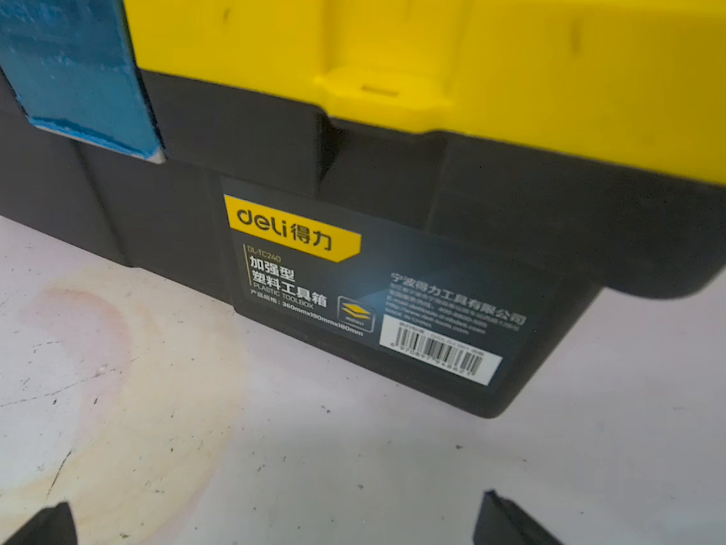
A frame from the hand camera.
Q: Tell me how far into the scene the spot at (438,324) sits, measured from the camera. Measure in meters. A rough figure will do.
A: Approx. 0.16 meters.
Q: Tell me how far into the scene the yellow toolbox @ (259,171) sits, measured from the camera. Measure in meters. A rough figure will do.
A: Approx. 0.12 meters.
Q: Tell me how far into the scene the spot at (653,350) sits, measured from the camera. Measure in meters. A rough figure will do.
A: Approx. 0.23 meters.
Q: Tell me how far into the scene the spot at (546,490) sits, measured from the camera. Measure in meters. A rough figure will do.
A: Approx. 0.18 meters.
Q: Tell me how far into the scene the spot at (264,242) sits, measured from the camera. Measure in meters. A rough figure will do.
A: Approx. 0.17 meters.
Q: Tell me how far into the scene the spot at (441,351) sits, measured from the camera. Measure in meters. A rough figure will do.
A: Approx. 0.17 meters.
